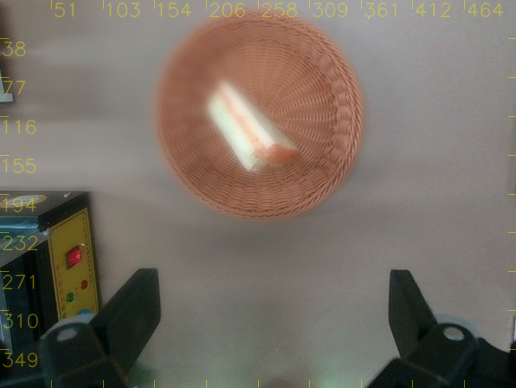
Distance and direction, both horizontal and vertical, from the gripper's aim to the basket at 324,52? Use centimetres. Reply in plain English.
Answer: The move is 3.9 cm right and 12.0 cm up.
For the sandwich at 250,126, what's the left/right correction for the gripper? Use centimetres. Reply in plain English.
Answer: Around 5.7 cm left.
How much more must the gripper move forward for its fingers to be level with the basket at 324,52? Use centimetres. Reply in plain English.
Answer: Still 39.8 cm.
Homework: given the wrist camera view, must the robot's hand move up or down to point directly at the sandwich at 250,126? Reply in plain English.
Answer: The gripper should go up.
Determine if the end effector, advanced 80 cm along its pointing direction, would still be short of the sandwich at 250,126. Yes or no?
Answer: No.
